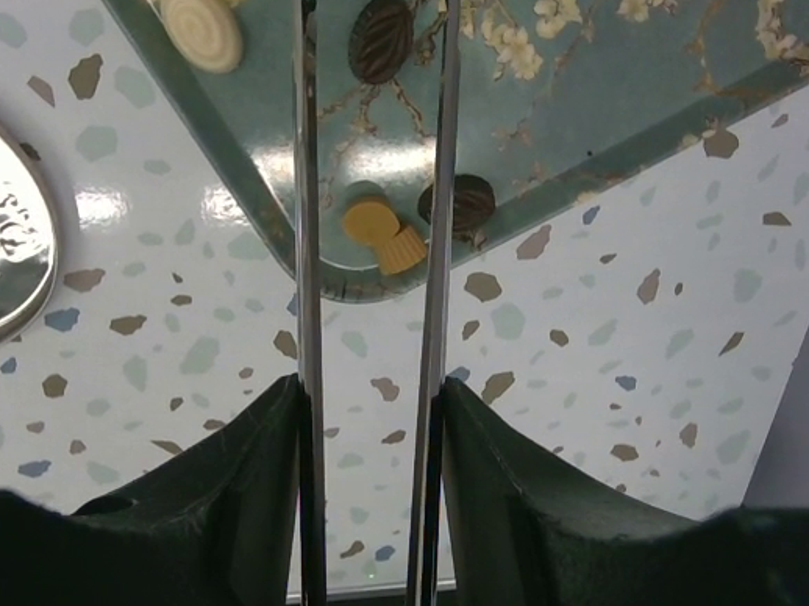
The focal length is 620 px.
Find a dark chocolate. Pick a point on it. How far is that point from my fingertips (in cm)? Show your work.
Where the fingertips would meet: pixel (370, 391), depth ~ 14.9 cm
Dark chocolate: pixel (380, 35), depth ~ 24.5 cm
Forward = object depth - fingertip depth = 24.5 - 14.9 = 9.6 cm
Right of the fingertips ~ 0.3 cm
Down from the fingertips ~ -13.1 cm
Distance = sqrt(forward**2 + right**2 + down**2) = sqrt(9.6**2 + 0.3**2 + (-13.1)**2) = 16.2 cm
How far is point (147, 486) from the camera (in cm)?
8.3
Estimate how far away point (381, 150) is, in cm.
28.2
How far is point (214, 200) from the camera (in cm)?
29.1
